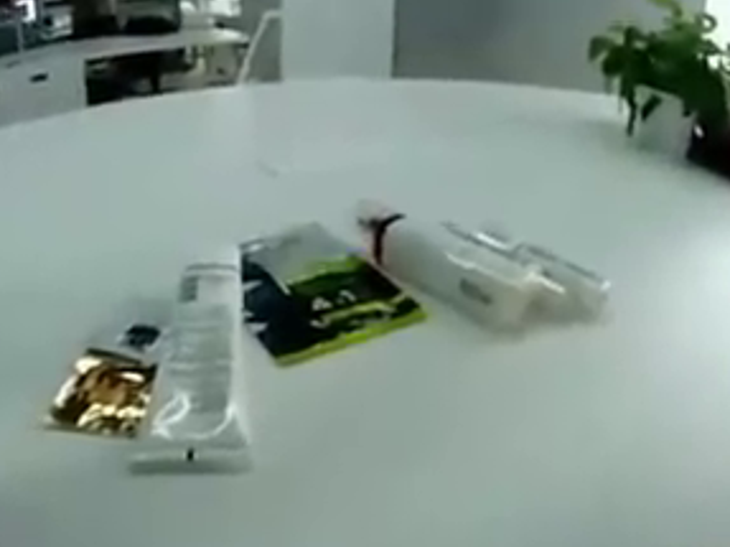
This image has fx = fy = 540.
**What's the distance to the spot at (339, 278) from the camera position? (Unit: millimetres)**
419mm

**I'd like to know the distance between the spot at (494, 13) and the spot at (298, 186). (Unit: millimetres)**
3033mm

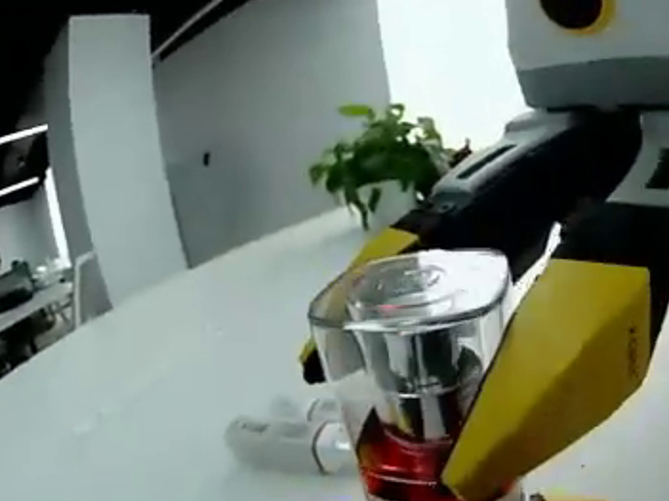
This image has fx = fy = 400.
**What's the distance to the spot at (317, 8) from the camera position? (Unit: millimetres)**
2625mm

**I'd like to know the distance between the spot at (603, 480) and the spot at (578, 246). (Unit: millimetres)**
194mm

